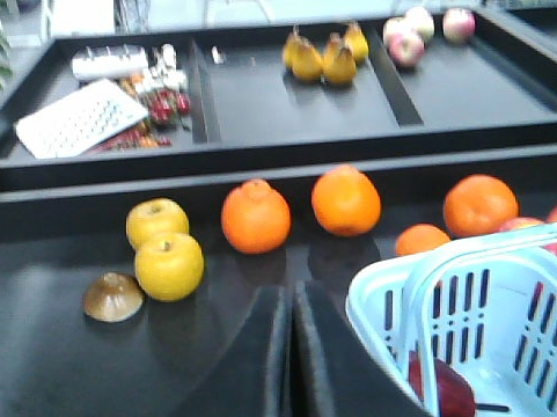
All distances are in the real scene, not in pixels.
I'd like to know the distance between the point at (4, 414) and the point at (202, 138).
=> 23.8 in
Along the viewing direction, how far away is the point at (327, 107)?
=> 46.9 in
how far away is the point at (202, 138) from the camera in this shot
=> 42.1 in
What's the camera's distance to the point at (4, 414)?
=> 22.8 in
